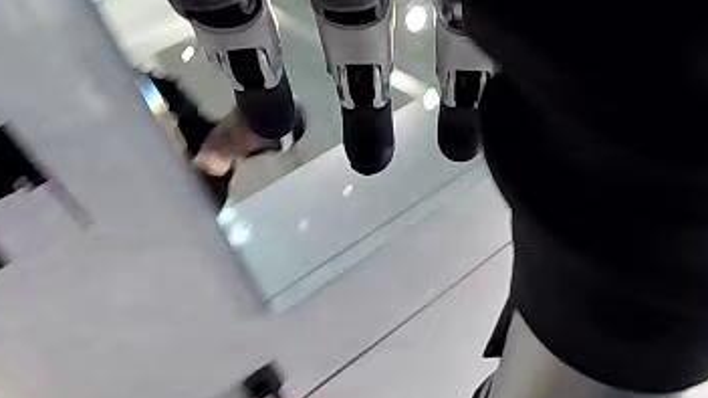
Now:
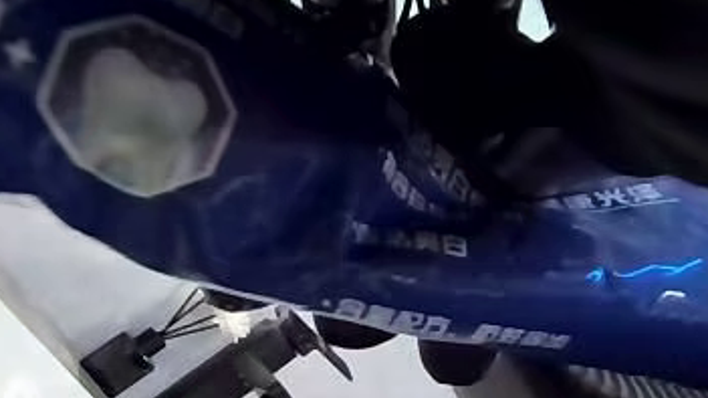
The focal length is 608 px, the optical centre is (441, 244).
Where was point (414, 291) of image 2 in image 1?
moved
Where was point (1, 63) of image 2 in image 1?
moved
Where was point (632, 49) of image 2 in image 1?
on the gripper
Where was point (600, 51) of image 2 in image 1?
on the gripper
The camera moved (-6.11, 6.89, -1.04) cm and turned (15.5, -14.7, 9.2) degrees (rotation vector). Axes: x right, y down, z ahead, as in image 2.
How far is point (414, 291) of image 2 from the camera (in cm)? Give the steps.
Same point in image 1: it moved, so can't triangulate
Depth ≈ 9.2 cm
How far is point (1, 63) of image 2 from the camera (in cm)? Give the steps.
Same point in image 1: it moved, so can't triangulate
Depth ≈ 6.6 cm
